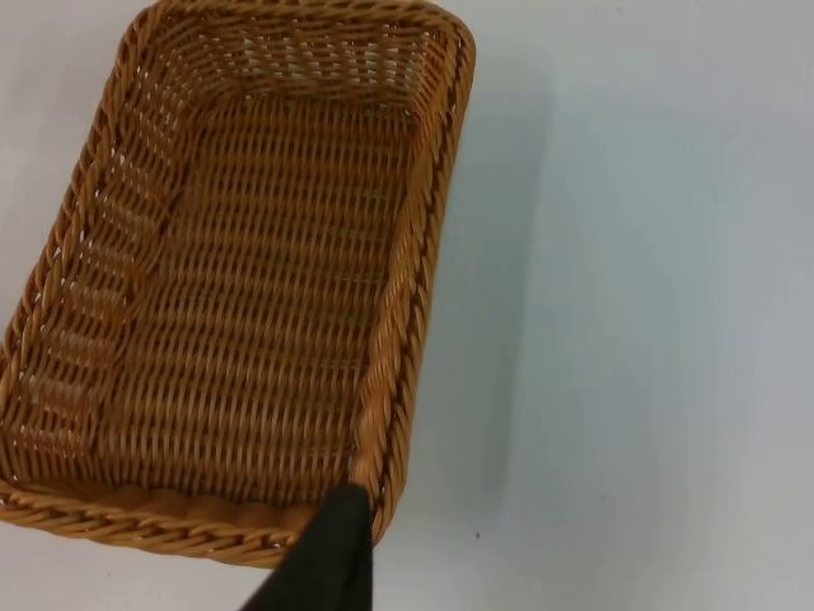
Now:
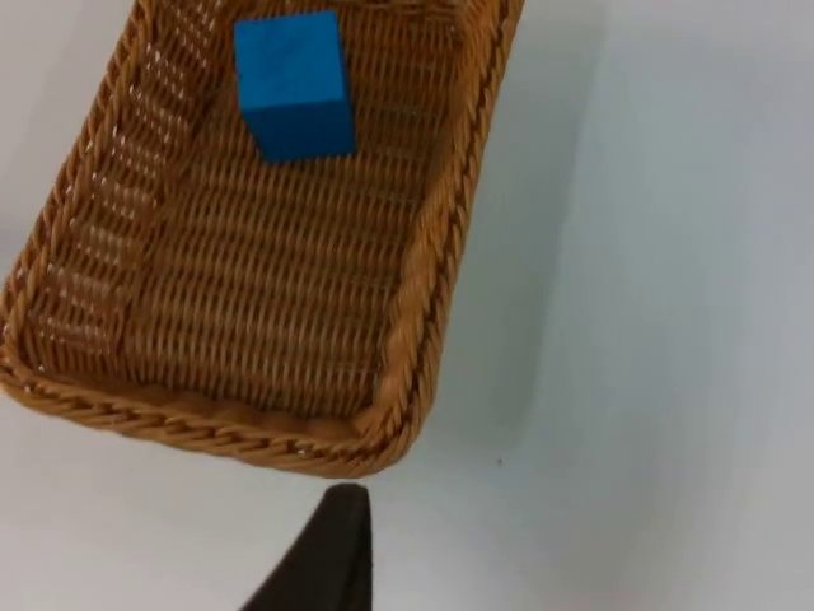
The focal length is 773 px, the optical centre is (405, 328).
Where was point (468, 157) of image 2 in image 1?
[426, 238]
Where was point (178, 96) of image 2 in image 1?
[144, 195]
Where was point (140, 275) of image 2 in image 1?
[112, 374]
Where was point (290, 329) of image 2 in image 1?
[263, 417]
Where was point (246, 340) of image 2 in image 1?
[219, 432]
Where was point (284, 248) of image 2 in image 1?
[253, 337]
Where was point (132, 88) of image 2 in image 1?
[98, 192]
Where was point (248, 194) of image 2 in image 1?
[216, 285]
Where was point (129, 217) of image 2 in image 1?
[98, 317]
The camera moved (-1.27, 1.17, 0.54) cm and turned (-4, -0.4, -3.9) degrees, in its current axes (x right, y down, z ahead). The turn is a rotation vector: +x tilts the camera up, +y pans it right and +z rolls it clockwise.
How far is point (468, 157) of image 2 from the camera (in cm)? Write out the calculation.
Match in image 1: (426, 238)
Lens distortion: small
Corrected for the turn = (426, 238) rotated by (4, 0.4, 3.9) degrees = (440, 185)
Parallax in x = 440 − 468 = -28 px
Pixels from centre = 440 − 405 = 35 px
Depth = (focal length × move right − pixels from centre × move ahead) / parallax = (773 × (-1.27) − 35 × 0.54) / (-28) = (-981.71 − 18.9) / (-28) = -1000.61 / (-28) = 35.7 cm
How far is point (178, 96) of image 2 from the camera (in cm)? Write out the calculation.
Match in image 1: (144, 195)
Lens distortion: small
Corrected for the turn = (144, 195) rotated by (4, 0.4, 3.9) degrees = (158, 121)
Parallax in y = 121 − 96 = 25 px
Pixels from centre = 121 − 328 = -207 px
Depth = (focal length × move down − pixels from centre × move ahead) / parallax = (773 × 1.17 − (-207) × 0.54) / 25 = (904.41 − (-111.78)) / 25 = 1016.19 / 25 = 40.6 cm
